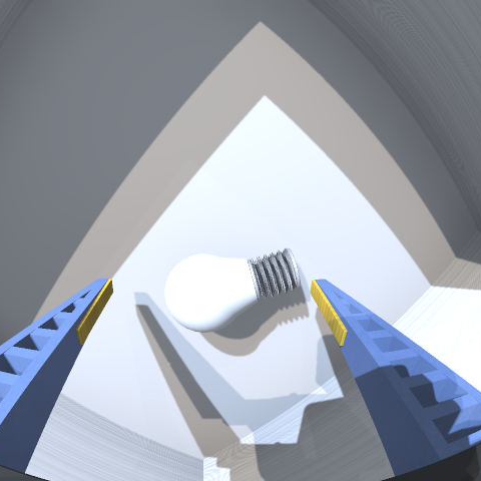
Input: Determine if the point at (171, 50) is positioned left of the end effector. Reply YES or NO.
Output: YES
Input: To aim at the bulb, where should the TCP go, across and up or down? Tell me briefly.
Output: Translate 0.5 cm right and 0.5 cm up.
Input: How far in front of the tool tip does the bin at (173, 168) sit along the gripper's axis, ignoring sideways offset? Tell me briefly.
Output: 1.5 cm from the fingertips.
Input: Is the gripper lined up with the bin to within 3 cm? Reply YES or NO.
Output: NO
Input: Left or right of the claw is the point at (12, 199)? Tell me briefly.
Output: Pretty sure it's left.
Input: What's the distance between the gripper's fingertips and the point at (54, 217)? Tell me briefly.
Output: roughly 7.3 cm
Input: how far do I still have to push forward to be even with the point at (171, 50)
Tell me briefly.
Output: That'd be 1.3 cm.
